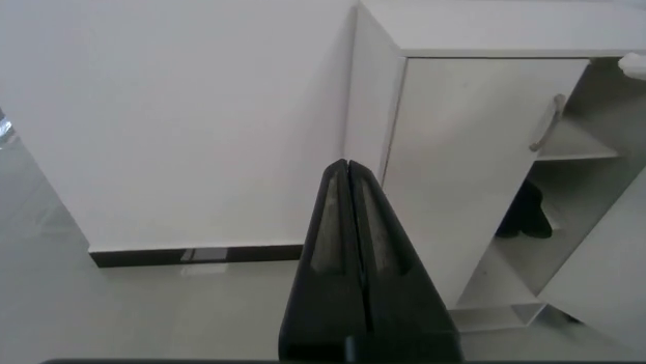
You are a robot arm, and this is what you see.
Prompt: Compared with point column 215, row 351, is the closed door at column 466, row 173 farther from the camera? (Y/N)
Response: N.

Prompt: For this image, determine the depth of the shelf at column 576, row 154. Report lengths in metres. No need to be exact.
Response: Roughly 0.61 metres.

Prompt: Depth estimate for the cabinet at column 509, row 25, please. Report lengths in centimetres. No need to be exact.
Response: Roughly 48 centimetres.

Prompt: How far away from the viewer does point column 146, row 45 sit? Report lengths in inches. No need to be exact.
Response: Roughly 24 inches.

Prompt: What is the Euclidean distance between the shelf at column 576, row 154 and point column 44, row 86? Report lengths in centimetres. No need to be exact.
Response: Roughly 101 centimetres.

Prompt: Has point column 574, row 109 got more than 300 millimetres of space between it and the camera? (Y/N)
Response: Y.

